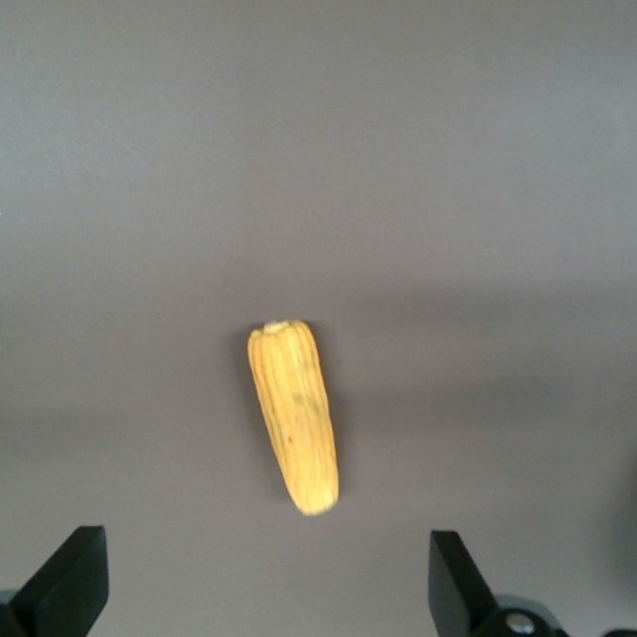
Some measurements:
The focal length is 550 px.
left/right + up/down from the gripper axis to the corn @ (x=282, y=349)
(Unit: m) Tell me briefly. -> It's 0.006 metres left and 0.028 metres up.
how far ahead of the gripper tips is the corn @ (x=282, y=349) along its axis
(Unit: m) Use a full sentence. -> Moving straight along its axis, the tool tip reaches the level of the corn @ (x=282, y=349) after 0.237 metres.
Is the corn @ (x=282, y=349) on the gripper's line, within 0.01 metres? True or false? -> False
